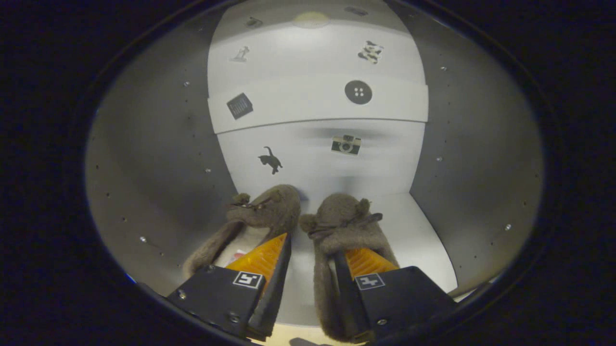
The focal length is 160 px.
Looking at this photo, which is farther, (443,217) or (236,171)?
(236,171)

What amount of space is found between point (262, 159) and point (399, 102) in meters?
0.248

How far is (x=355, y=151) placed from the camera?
0.242 meters

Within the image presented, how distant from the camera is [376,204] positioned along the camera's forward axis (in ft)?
0.910

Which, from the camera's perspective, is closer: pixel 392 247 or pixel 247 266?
pixel 247 266

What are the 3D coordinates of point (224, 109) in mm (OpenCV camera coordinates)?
(-141, -129, 201)

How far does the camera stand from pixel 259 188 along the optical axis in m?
0.291

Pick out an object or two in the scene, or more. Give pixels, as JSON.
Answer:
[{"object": "cabinet", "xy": [471, 168]}]

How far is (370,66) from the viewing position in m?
0.158

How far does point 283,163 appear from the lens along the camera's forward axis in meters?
0.258

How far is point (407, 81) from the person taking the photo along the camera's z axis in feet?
0.534

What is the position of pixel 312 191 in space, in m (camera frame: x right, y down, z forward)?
(0.000, 0.027, 0.294)

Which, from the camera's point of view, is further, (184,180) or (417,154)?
(417,154)

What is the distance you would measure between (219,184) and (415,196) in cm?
36.8

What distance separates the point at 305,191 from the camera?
0.962 feet

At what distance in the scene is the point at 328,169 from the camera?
264 millimetres

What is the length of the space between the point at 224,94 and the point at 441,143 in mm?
344

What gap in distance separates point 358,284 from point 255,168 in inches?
9.96
